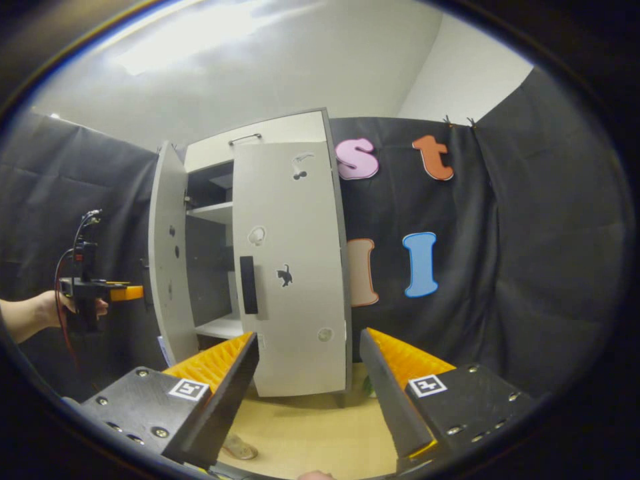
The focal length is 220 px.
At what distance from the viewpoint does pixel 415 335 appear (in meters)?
0.806

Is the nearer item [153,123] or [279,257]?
[279,257]

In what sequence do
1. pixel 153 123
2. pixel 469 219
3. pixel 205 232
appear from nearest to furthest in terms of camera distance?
1. pixel 205 232
2. pixel 469 219
3. pixel 153 123

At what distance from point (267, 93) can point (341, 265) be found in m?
2.138

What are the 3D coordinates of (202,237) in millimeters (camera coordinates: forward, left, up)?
(686, 423, 15)

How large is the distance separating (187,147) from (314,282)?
725 mm

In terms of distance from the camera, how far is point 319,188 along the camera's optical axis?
0.537 meters

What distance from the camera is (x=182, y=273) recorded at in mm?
545

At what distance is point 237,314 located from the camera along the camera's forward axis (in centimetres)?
78.9

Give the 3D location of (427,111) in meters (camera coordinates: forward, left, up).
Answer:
(1.370, -0.965, 1.272)

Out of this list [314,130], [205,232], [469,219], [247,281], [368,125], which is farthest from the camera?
[368,125]

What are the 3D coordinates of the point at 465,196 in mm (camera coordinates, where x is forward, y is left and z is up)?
(817, -684, 235)

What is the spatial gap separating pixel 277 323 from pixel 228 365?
0.441 meters

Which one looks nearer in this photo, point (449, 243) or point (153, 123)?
point (449, 243)

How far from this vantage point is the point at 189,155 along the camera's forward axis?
0.619 meters

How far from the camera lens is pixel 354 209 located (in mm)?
867

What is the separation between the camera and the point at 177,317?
459 millimetres

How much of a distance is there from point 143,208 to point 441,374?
4.322 ft

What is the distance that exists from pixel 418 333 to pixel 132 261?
1.485 metres

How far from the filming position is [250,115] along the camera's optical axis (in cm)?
190.9

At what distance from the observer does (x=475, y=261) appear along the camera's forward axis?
30.85 inches

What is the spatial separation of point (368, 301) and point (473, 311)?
21.57 inches

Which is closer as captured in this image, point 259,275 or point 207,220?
point 259,275
